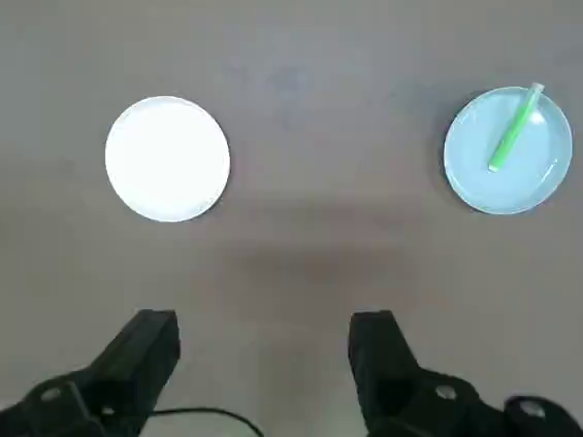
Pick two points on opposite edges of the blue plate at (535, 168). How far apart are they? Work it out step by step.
True size: about 18.8 cm
Edge pixels: (444, 150), (572, 150)
Size in pixels = 572 - 444 = 128 px
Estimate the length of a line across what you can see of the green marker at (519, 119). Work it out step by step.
True size: about 13.6 cm
Edge pixels: (491, 171), (539, 84)
Size in pixels = sqrt((539 - 491)^2 + (171 - 84)^2) = 99 px
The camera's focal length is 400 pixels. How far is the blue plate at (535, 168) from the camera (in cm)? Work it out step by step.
Depth = focal length * true size / size in pixels = 400 * 18.8 / 128 = 58.8 cm
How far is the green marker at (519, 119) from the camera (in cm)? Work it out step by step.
Depth = focal length * true size / size in pixels = 400 * 13.6 / 99 = 54.9 cm
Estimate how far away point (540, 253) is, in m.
0.61
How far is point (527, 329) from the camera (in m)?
0.63
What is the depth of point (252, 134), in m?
0.59
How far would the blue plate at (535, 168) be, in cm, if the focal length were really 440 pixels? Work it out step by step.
Depth = focal length * true size / size in pixels = 440 * 18.8 / 128 = 64.6 cm
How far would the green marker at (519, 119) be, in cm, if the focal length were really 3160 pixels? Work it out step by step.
Depth = focal length * true size / size in pixels = 3160 * 13.6 / 99 = 434.1 cm
